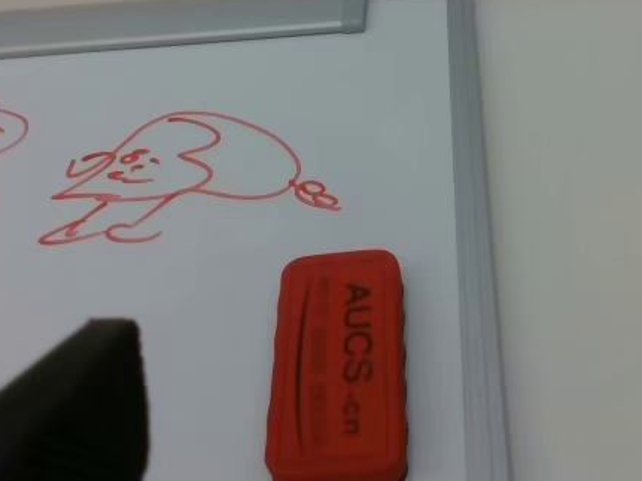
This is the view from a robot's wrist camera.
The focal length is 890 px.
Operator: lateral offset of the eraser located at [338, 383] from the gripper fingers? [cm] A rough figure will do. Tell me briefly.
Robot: That's 3 centimetres to the left.
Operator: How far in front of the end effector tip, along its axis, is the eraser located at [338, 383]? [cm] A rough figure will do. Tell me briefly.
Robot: I'd say 21 centimetres.
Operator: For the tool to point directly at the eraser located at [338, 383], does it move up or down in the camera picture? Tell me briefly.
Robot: Camera frame says down.
